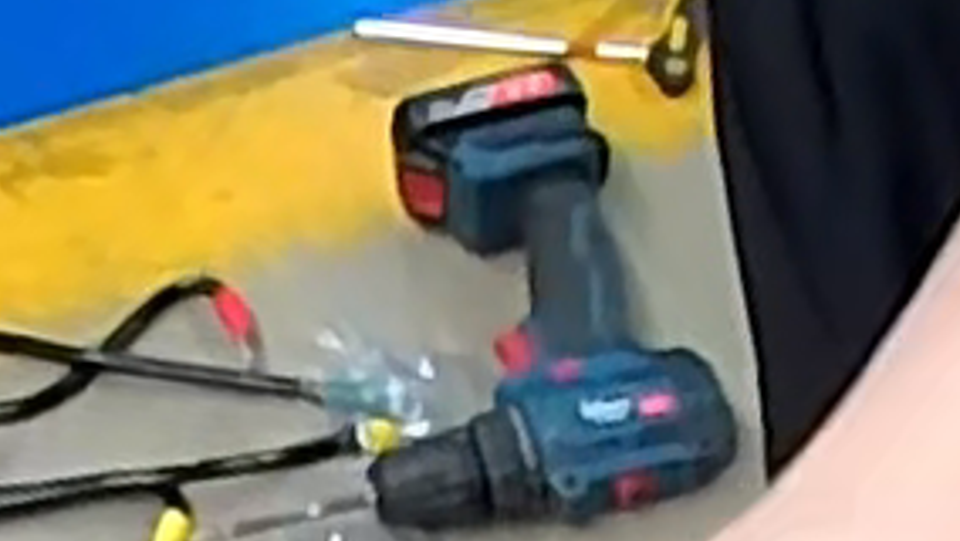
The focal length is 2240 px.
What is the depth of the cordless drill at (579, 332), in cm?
100.6
